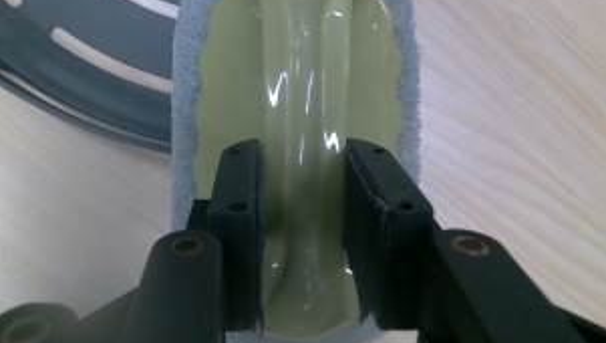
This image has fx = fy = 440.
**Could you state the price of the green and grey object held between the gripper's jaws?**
The price of that object cannot be determined from the photo.

**What's nearer the camera in this picture, point column 550, row 295 or the dark grey slotted corner rack located at column 37, row 7?**
The dark grey slotted corner rack located at column 37, row 7.

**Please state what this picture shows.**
The picture shows a black gripper with its jaws around the glossy green raised part of an object with a grey, rough-textured edge, above a light wood-grain surface.

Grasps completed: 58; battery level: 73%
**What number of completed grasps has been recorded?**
The number of completed grasps recorded is 58.

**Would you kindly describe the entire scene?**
Two black gripper jaws are positioned on either side of the raised, glossy green ridge of an object bordered by grey, sponge-like material. Part of a dark grey slotted item with a curved edge is visible at the upper left. Both rest on or above a pale surface with a wood-grain pattern.

